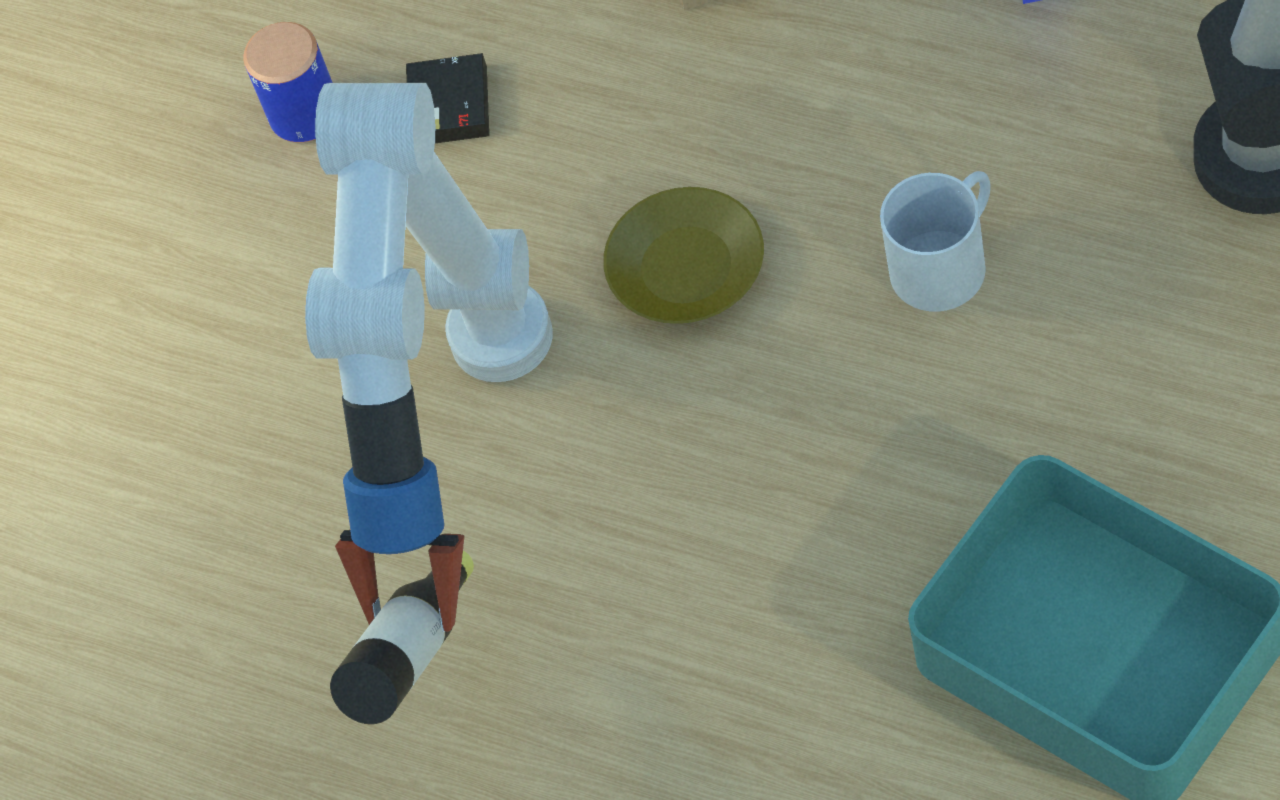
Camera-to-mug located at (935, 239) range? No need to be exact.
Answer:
Roughly 11 feet
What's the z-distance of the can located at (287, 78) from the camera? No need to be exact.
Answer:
Roughly 11 feet
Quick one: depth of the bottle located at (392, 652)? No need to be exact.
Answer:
Roughly 9 feet
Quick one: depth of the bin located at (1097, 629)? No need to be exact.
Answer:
Roughly 10 feet
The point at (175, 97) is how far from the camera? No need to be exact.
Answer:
Roughly 11 feet
